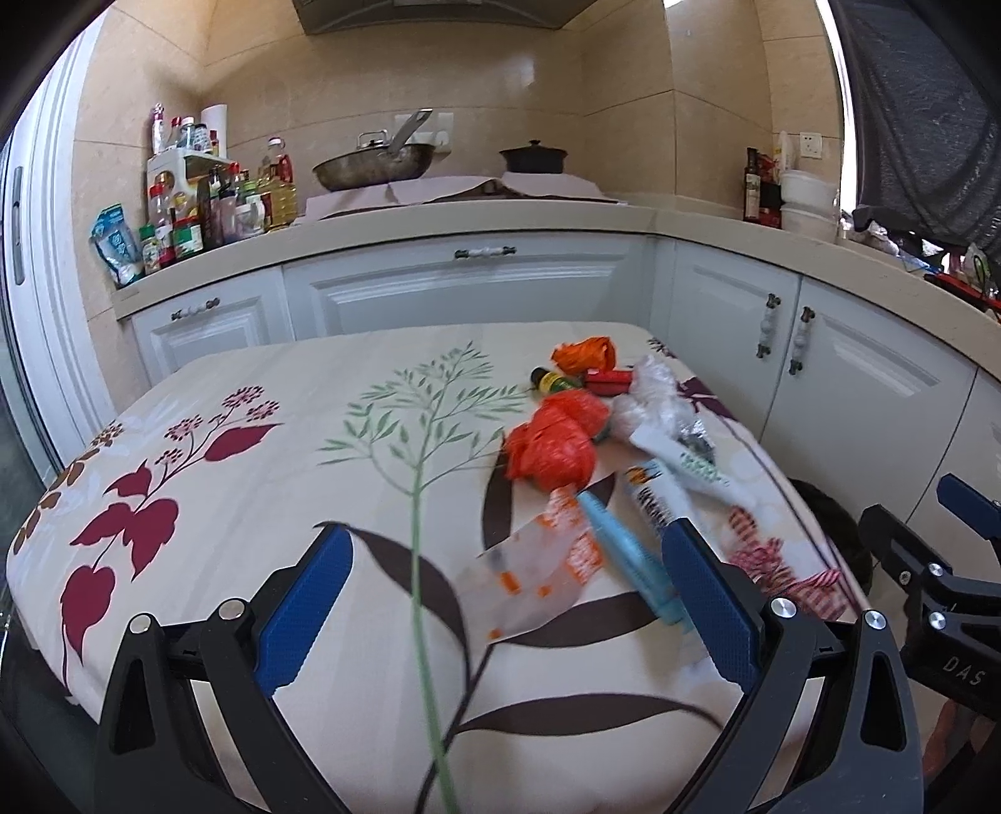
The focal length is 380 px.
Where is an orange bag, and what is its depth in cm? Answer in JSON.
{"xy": [595, 351], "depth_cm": 34.8}
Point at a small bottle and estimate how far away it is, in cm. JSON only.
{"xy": [752, 179], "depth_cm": 71.8}
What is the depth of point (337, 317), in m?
0.678
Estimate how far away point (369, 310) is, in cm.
69.0
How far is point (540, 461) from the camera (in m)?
0.212
